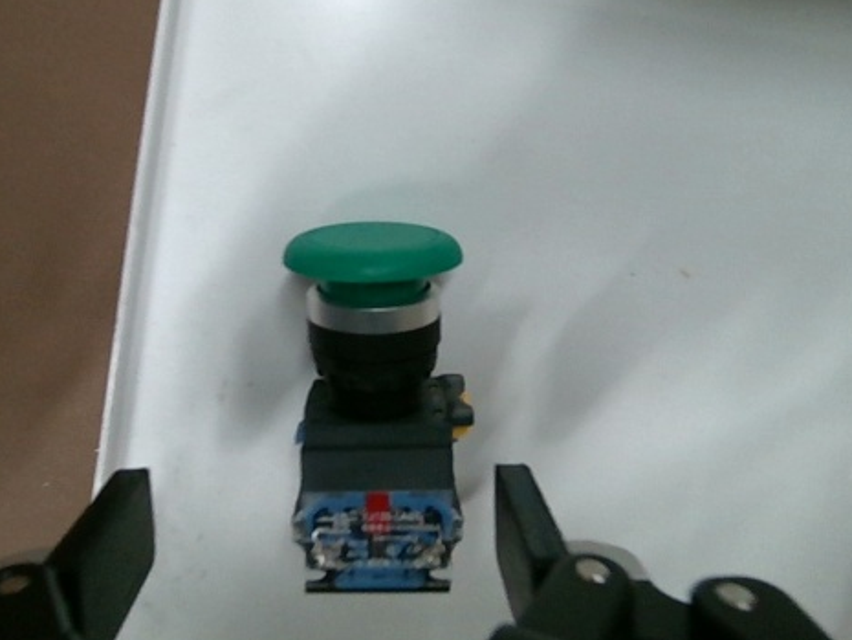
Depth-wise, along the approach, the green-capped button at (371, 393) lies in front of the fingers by 18 mm.
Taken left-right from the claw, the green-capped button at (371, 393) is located 11 mm right.
